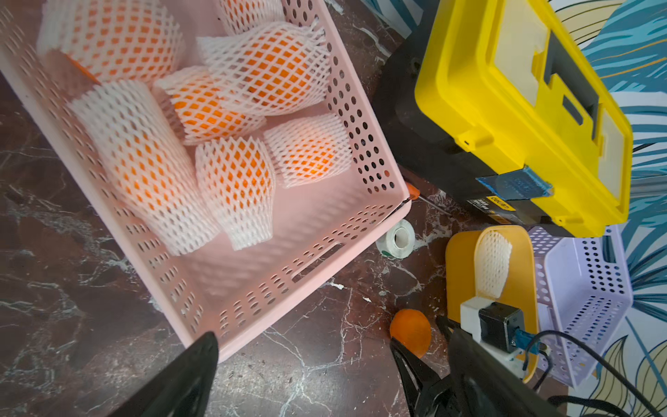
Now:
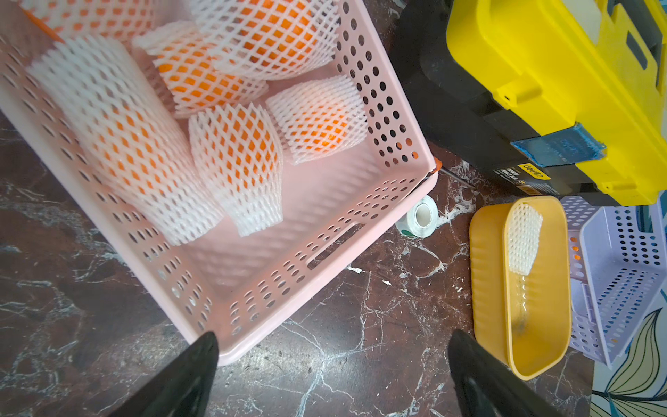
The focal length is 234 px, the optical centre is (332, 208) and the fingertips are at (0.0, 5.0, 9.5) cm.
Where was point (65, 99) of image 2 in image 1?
[96, 129]
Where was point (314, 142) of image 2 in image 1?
[304, 170]
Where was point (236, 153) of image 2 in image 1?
[235, 178]
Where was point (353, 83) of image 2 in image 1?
[340, 120]
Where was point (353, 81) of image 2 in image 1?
[341, 119]
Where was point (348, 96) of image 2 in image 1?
[335, 132]
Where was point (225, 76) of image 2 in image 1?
[230, 112]
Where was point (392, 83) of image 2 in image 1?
[372, 124]
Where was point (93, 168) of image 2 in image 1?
[112, 186]
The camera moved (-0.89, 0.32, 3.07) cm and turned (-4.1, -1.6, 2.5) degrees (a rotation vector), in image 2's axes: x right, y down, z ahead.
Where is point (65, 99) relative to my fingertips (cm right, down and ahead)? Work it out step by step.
Match in image 1: (96, 129)
Lens distortion: small
Corrected for the turn = (96, 129) rotated by (4.1, 1.6, -2.5) degrees = (100, 123)
Disparity in x = 100 - 65 = 35 px
Pixels from centre = 100 - 332 = -232 px
Depth = (focal length * move right - pixels from centre * move ahead) / disparity = (234 * (-0.89) - (-232) * 3.07) / 35 = (-208.26 - (-712.24)) / 35 = 503.98 / 35 = 14.4 cm
Right of the camera: about -16.6 cm
Down from the camera: about -6.3 cm
Offset = (right, down, depth) - fingertips = (-16.6, -6.3, 14.4) - (0.0, 5.0, 9.5) = (-16.6, -11.3, 4.9) cm
Between the fingers? no
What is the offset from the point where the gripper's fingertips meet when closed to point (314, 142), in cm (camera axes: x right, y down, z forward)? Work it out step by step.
Match in image 1: (304, 170)
Lens distortion: small, but non-square pixels can throw off triangulation
Depth: about 22.9 cm
Right of the camera: about -1.8 cm
Down from the camera: about -6.0 cm
Offset = (right, down, depth) - fingertips = (-1.8, -6.0, 22.9) - (0.0, 5.0, 9.5) = (-1.8, -11.0, 13.4) cm
Between the fingers? no
